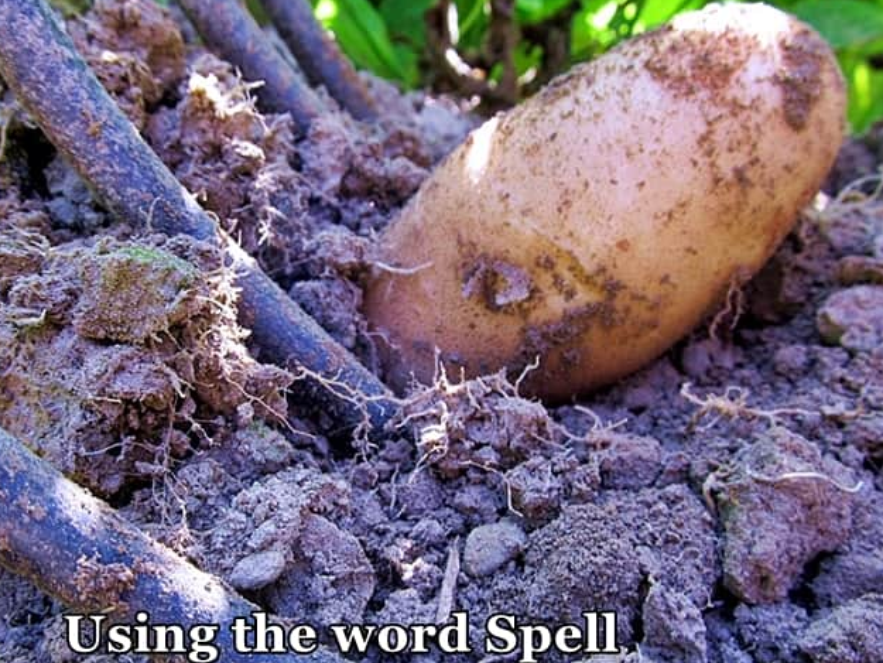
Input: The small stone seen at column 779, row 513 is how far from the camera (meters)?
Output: It's 0.217 m away.
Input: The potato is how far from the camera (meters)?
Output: It's 0.242 m away.
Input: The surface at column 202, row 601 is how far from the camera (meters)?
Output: It's 0.198 m away.
